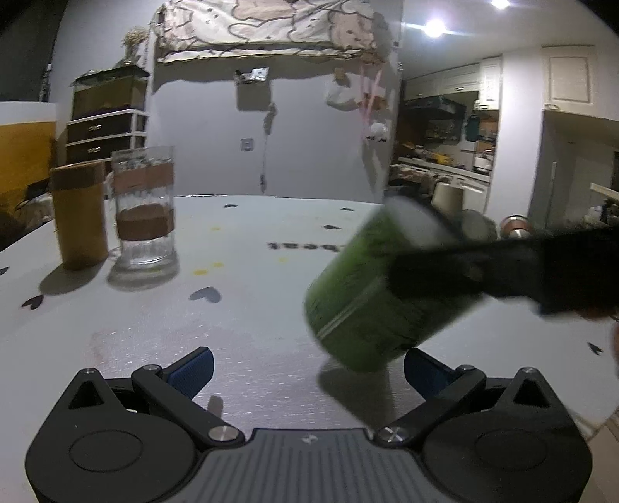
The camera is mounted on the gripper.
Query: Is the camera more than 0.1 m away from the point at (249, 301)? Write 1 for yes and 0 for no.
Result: 1
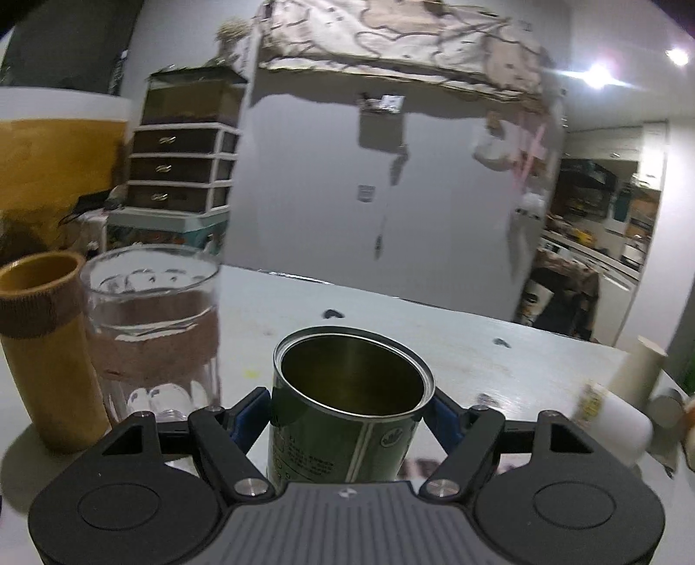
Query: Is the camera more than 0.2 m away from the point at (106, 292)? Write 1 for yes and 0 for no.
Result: 0
